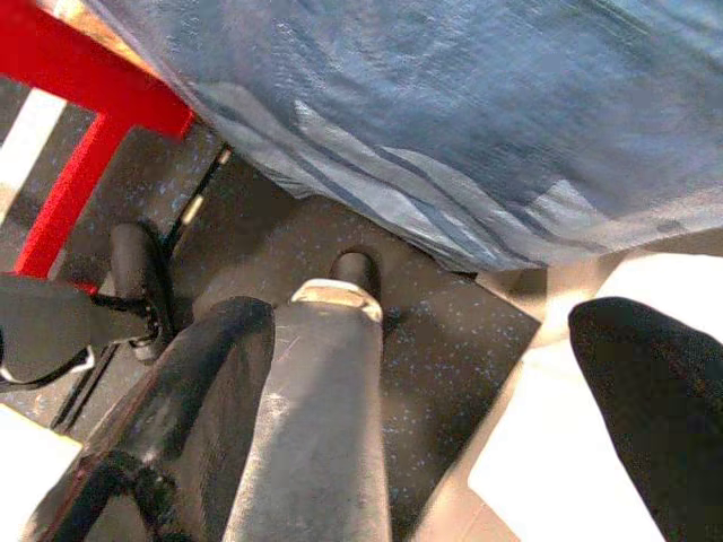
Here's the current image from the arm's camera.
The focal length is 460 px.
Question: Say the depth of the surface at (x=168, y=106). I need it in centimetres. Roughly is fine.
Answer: 54 cm

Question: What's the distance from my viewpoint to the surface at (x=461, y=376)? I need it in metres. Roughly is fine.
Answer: 0.62 m

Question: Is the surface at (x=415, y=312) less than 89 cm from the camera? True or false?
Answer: true

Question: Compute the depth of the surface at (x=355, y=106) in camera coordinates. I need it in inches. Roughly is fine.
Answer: 8 in

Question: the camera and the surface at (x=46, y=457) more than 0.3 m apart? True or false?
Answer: true

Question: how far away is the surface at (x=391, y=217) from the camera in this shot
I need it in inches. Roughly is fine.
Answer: 14 in

